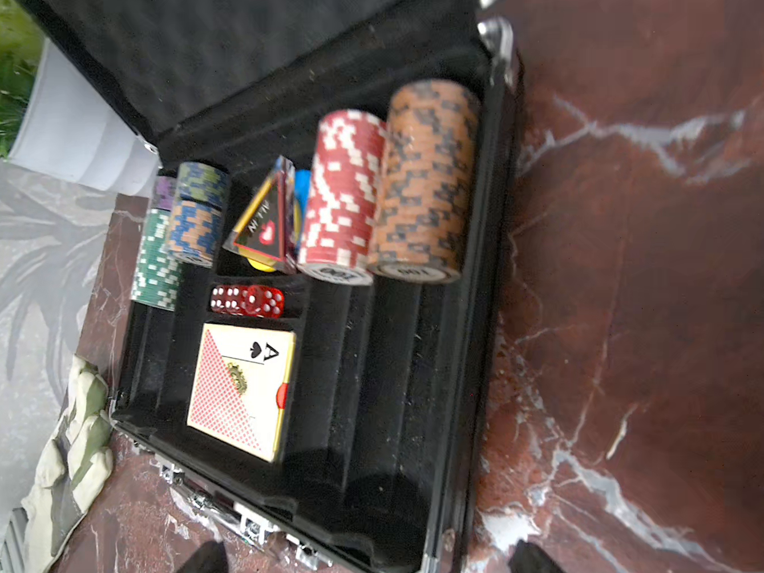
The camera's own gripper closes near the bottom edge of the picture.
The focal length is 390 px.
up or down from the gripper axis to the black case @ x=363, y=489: down
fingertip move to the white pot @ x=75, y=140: left 24.6 cm, up 8.3 cm, forward 29.4 cm
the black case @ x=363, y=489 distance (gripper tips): 8.3 cm
